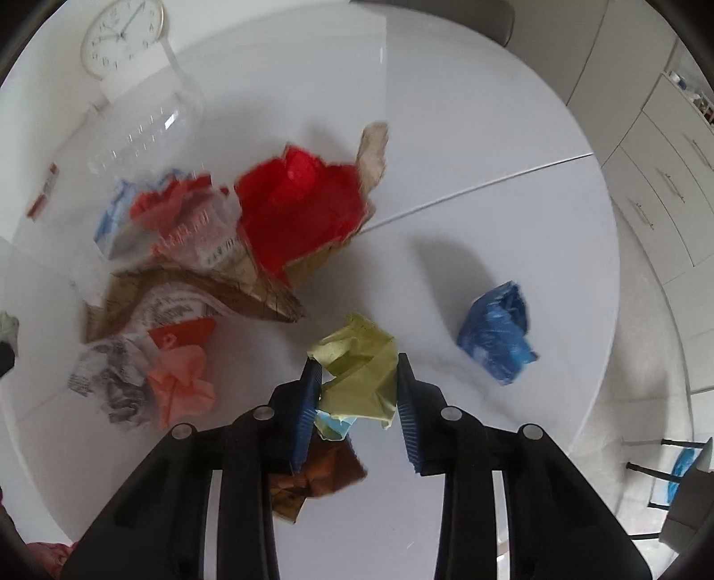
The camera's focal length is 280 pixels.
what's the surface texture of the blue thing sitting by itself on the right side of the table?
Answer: crumpled and creased
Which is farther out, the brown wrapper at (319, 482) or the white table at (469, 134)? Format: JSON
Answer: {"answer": "white table"}
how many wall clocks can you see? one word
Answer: One
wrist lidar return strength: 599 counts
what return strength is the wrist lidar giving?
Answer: The wrist lidar reads 599 counts.
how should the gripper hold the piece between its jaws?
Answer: Grip it lightly but steadily, since it's thin and could crush or slip out.
